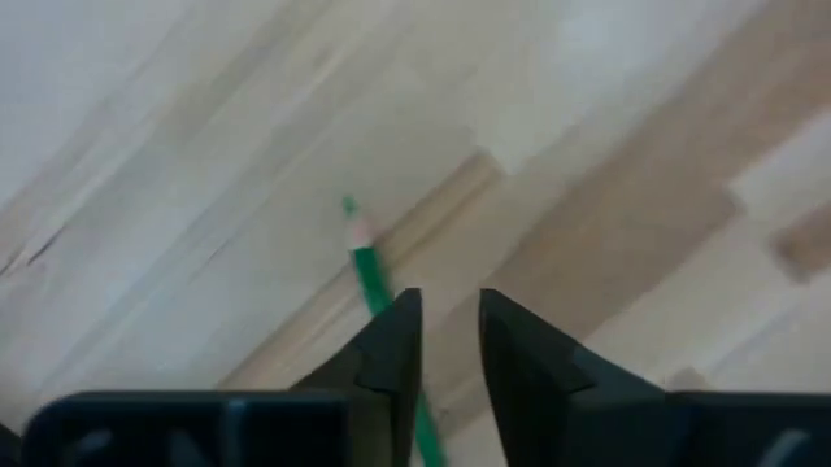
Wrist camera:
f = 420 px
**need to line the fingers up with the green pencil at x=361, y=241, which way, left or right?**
I'm going with left.

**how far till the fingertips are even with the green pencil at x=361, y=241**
Looks like 16 mm.

